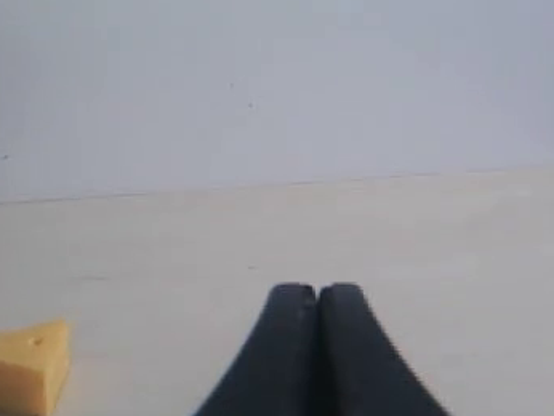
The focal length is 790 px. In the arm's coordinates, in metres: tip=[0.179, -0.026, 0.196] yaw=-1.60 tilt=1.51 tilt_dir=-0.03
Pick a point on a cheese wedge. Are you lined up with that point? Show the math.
Cheese wedge: pixel (12, 373)
Where the gripper would land, going straight down: below the picture
Gap right in the picture ≈ -0.155 m
Gap up in the picture ≈ 0.238 m
Picture right, in the arm's axes = (cos(yaw), sin(yaw)) = (cos(-1.60), sin(-1.60)) = (-0.029, -1.000)
Picture up, in the arm's axes = (-sin(yaw), cos(yaw)) = (1.000, -0.029)
Move = gap right × picture right + gap up × picture up = -0.155 × (-0.029, -1.000) + 0.238 × (1.000, -0.029) = (0.242, 0.148) m
Target = tip + move = (0.179, -0.026) + (0.242, 0.148) = (0.421, 0.122) m
Length of the move = √(0.242² + 0.148²) = 0.284 m
Lined up (within 0.02 m)? 0.284 ≥ 0.02, so no
